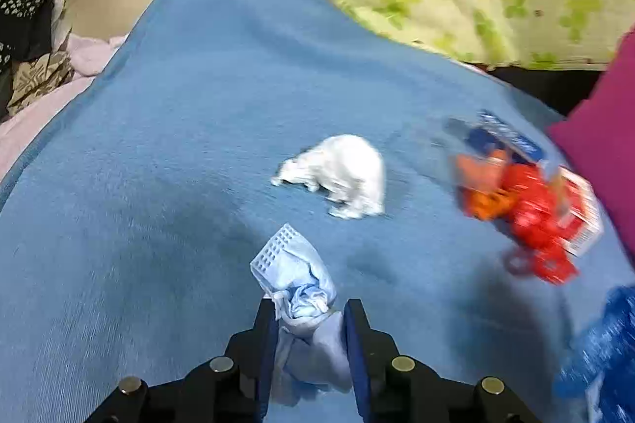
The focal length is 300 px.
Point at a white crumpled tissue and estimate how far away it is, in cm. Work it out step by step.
Position in the image: (342, 177)
Edge pixels: (301, 152), (385, 196)
Apparent size = √((385 − 301)² + (196 − 152)²) = 95 px
Real size ≈ 6.4 cm
Depth = focal length × real size / apparent size = 300 × 6.4 / 95 = 20.2 cm
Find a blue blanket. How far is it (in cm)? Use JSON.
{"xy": [161, 189], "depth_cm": 19.8}
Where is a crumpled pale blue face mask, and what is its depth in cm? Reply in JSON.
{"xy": [302, 286], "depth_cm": 11.8}
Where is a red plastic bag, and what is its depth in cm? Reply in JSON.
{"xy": [533, 219], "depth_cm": 19.6}
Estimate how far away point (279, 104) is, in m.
0.274
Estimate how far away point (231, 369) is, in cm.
7.5
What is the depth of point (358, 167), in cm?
18.2
